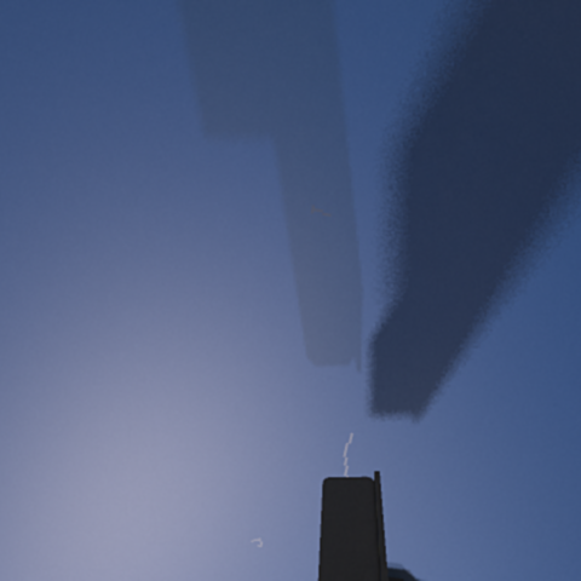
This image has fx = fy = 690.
As viewed from the wrist camera, by how much is the point at (225,194) above or below the gripper's line? Answer in m. Reply in plain English. -> Roughly 0.059 metres up.
As viewed from the wrist camera, by how much is the point at (185,354) above or below the gripper's line? Answer in m. Reply in plain English. -> Roughly 0.026 metres up.
As viewed from the wrist camera, by how much is the point at (527,120) above or below the gripper's line? Answer in m. Reply in plain English. -> Roughly 0.072 metres up.
